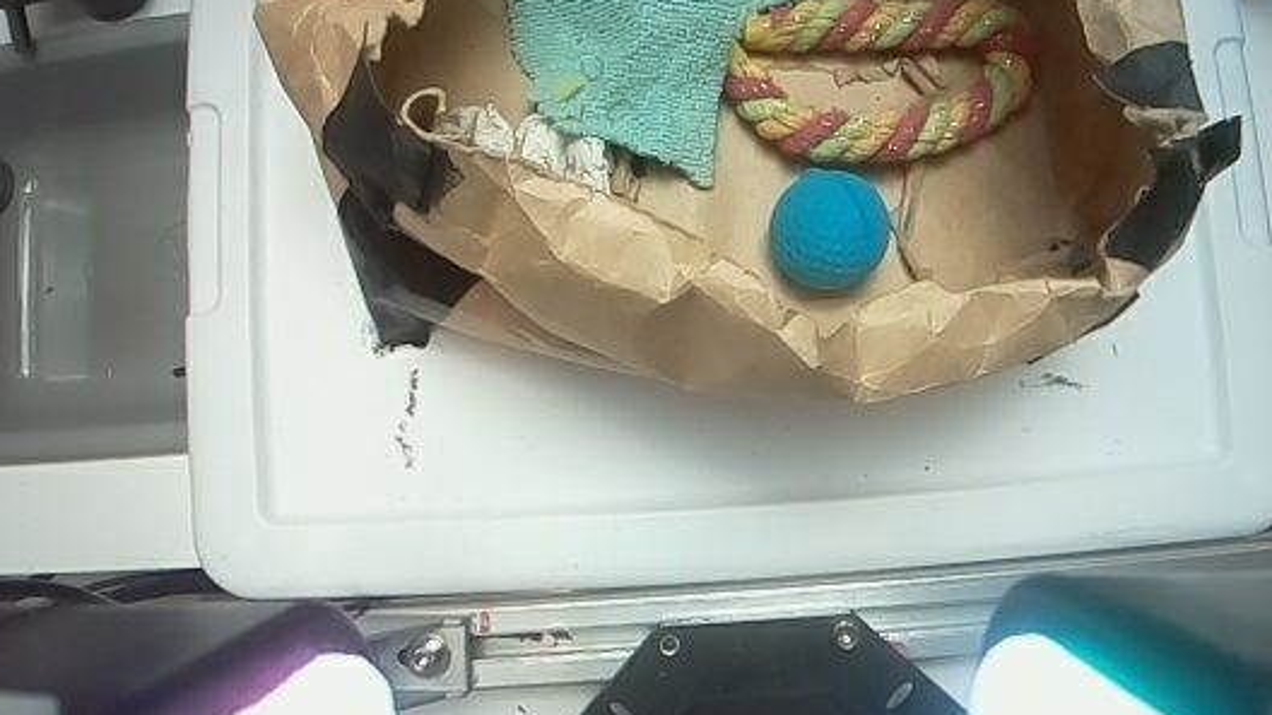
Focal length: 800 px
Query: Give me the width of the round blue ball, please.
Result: 4 centimetres
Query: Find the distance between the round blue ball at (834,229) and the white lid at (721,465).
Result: 9 centimetres
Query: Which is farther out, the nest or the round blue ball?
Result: the round blue ball
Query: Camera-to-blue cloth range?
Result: 28 centimetres
